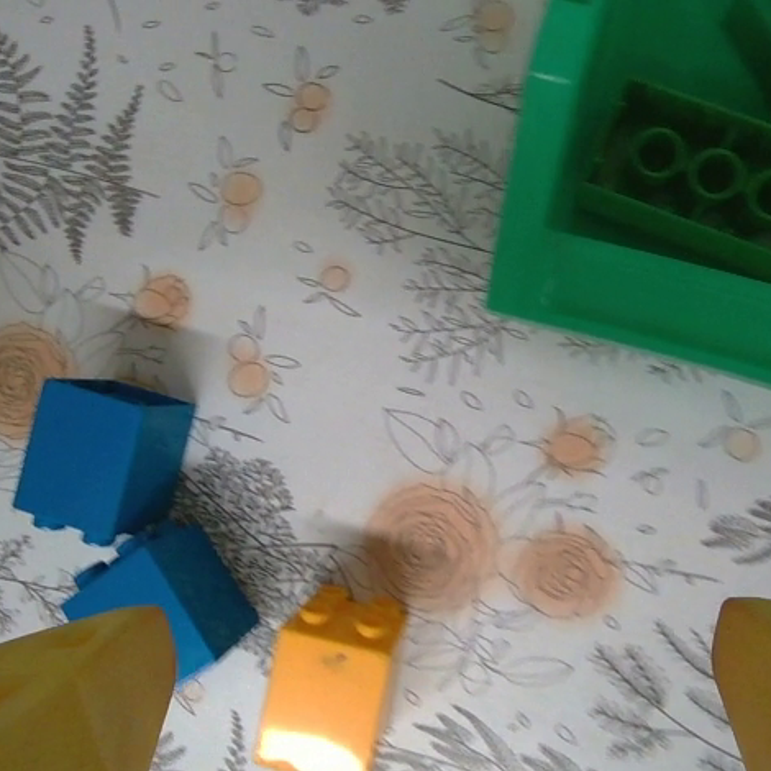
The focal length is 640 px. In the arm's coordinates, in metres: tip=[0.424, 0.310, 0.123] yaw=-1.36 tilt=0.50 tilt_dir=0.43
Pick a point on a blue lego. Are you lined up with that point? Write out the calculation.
Blue lego: pixel (109, 440)
Going straight down, the gripper lands at: (481, 523)
Gap right in the picture ≈ -0.100 m
Gap up in the picture ≈ 0.028 m
Picture right, in the arm's axes = (cos(yaw), sin(yaw)) = (cos(-1.36), sin(-1.36)) = (0.209, -0.978)
Picture up, in the arm's axes = (-sin(yaw), cos(yaw)) = (0.978, 0.209)
Move = gap right · picture right + gap up · picture up = -0.100 · (0.209, -0.978) + 0.028 · (0.978, 0.209) = (0.006, 0.104) m
New position = tip + move = (0.424, 0.310) + (0.006, 0.104) = (0.430, 0.414) m
Distance to move = √(0.006² + 0.104²) = 0.104 m
Lined up (within 0.02 m)? 0.104 ≥ 0.02, so no
